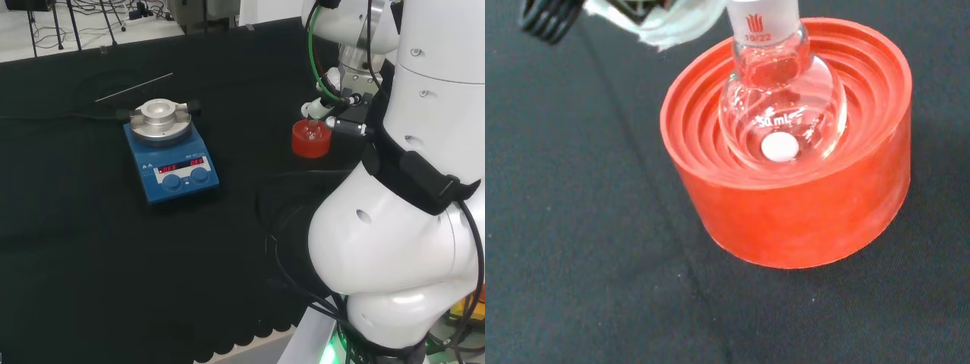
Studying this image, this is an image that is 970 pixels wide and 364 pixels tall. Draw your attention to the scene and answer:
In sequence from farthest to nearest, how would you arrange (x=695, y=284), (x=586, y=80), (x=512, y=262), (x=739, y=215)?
(x=586, y=80) → (x=512, y=262) → (x=695, y=284) → (x=739, y=215)

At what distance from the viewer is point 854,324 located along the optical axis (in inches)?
7.03

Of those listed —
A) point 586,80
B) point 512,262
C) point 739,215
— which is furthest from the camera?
point 586,80

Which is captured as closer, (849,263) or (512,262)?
(849,263)

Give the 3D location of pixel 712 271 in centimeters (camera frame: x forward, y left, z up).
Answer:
(20.6, 0.6, -3.7)

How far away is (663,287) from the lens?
0.679 feet

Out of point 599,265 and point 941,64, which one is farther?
point 941,64

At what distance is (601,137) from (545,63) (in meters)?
0.094

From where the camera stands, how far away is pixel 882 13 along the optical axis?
0.932 ft

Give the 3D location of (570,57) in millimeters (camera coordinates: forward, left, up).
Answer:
(333, 101, 81)

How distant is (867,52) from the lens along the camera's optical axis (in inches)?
7.68

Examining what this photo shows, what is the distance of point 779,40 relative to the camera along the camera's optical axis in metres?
0.166

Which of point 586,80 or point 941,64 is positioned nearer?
point 941,64

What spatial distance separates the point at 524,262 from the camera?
234 millimetres

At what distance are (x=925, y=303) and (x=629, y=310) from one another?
112 millimetres

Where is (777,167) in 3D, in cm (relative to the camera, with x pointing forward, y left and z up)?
(18.0, -1.8, 0.5)

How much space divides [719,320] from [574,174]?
0.388 feet

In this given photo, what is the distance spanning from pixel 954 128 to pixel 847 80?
0.190 ft

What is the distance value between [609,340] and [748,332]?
0.055 meters

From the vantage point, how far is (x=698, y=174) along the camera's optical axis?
173 millimetres

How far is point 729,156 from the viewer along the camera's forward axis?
200 mm

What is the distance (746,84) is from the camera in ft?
0.593
